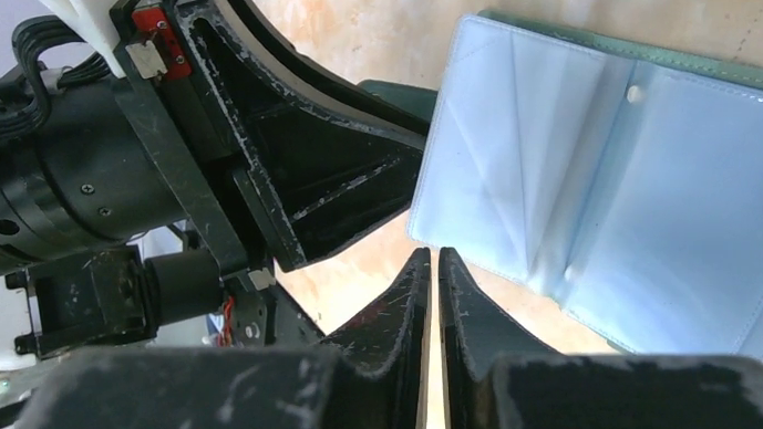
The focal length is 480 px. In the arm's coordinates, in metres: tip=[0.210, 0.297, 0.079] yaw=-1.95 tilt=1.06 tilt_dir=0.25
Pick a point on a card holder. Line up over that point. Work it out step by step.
Card holder: at (642, 185)
Where the gripper would land: (545, 234)
Error right in the image ≈ 0.035 m
Error up in the image ≈ 0.022 m
Image right, in the arm's axes = (cos(yaw), sin(yaw)) = (cos(-1.95), sin(-1.95)) = (-0.370, -0.929)
Image up, in the arm's axes = (-sin(yaw), cos(yaw)) = (0.929, -0.370)
Move = error right × image right + error up × image up = 0.035 × (-0.370, -0.929) + 0.022 × (0.929, -0.370) = (0.007, -0.041) m
Target = tip + move = (0.210, 0.297) + (0.007, -0.041) = (0.217, 0.256) m
Distance to move = √(0.007² + (-0.041)²) = 0.042 m
Lined up before the move (within 0.02 m)? 0.042 ≥ 0.02, so no
